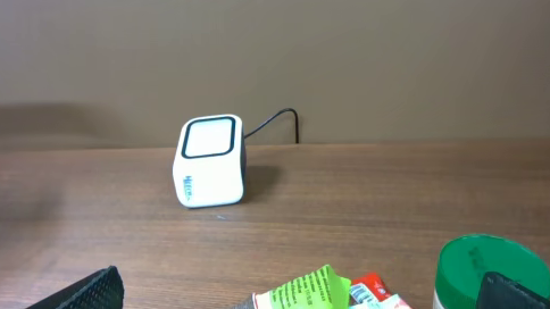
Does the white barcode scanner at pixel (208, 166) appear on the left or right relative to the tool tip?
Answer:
Left.
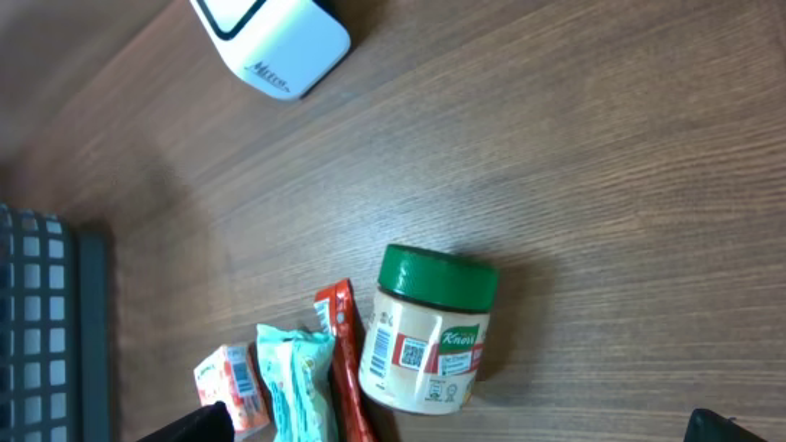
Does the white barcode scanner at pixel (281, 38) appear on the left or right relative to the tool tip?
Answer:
Left.
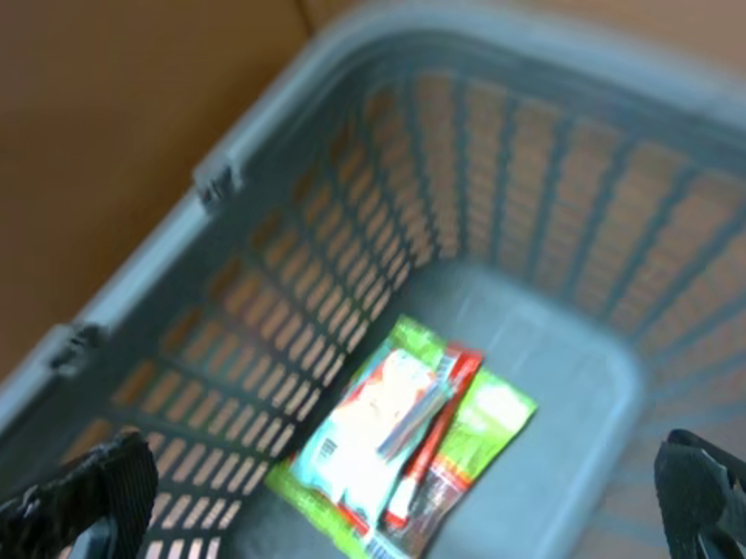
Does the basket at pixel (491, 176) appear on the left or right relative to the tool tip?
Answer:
Right.
